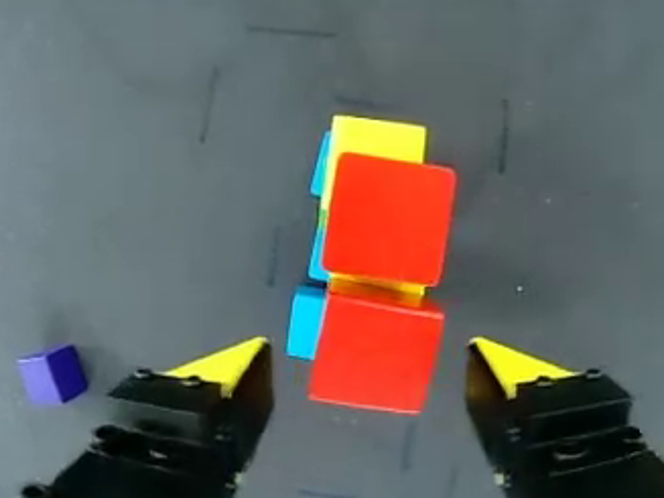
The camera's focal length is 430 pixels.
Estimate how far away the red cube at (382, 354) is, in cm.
10.1
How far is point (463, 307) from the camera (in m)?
0.22
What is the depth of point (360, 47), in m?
0.23
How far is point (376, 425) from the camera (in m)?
0.22
